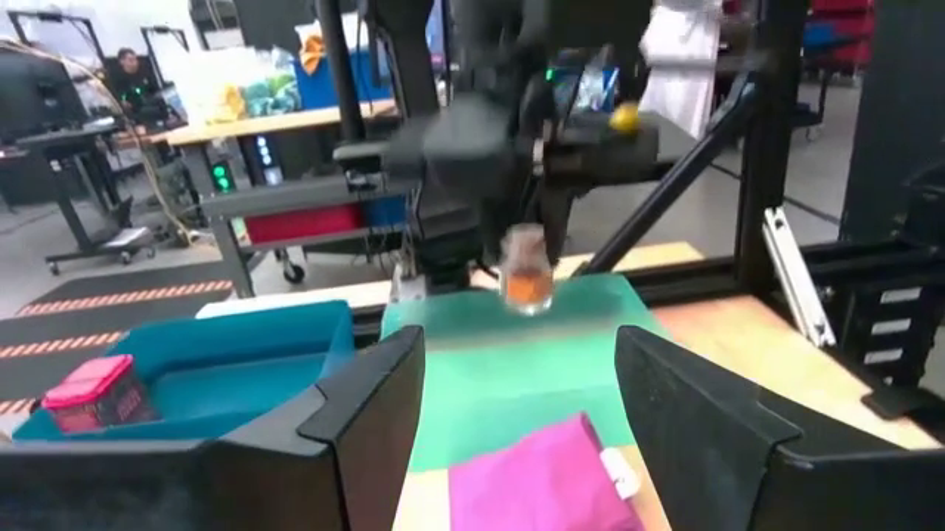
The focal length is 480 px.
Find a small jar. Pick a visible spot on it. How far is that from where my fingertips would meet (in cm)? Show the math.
Where the fingertips would meet: pixel (520, 353), depth ~ 11.0 cm
Small jar: pixel (526, 266), depth ~ 34.2 cm
Forward = object depth - fingertip depth = 34.2 - 11.0 = 23.2 cm
Right of the fingertips ~ 2.5 cm
Down from the fingertips ~ -2.2 cm
Distance = sqrt(forward**2 + right**2 + down**2) = sqrt(23.2**2 + 2.5**2 + (-2.2)**2) = 23.4 cm
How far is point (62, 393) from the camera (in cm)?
40.4
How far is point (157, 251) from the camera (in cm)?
386.9
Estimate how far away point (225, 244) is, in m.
2.212
